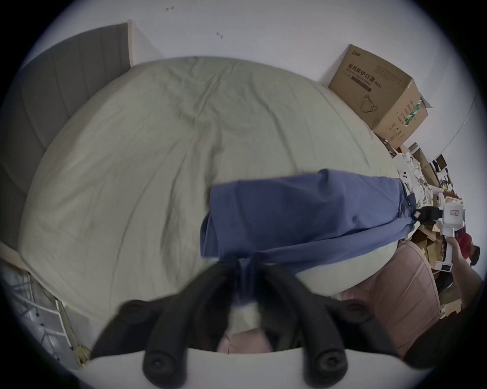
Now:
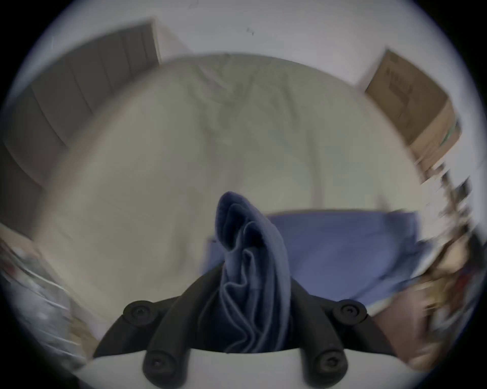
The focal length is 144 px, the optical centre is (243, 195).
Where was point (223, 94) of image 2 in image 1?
[195, 89]
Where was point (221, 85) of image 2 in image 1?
[193, 82]
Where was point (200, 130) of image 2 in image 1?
[177, 118]
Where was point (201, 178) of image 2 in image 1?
[181, 155]
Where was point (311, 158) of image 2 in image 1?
[279, 137]
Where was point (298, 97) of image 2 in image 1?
[264, 91]
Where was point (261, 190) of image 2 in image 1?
[237, 161]
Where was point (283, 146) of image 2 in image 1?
[253, 127]
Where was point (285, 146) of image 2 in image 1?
[255, 127]
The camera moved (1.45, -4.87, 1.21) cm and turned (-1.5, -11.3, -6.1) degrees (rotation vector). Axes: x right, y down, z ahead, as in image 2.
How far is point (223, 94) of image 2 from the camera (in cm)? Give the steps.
In image 1: (195, 89)
Lens distortion: too large to triangulate
Estimated depth: about 30.4 cm
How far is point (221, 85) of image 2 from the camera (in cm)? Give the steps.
In image 1: (193, 82)
Lens distortion: too large to triangulate
Estimated depth: about 33.4 cm
